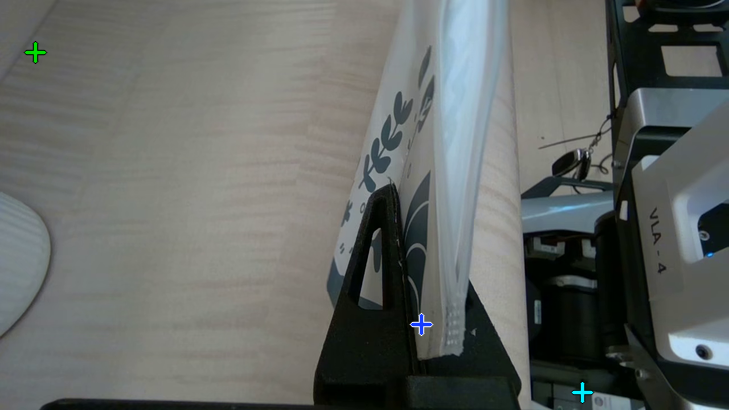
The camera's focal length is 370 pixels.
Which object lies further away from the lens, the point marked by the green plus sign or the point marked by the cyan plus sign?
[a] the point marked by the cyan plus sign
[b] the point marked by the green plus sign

a

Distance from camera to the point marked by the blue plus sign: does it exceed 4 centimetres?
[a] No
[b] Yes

b

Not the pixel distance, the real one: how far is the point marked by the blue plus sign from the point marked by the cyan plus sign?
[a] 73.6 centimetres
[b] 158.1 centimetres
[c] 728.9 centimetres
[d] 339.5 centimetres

a

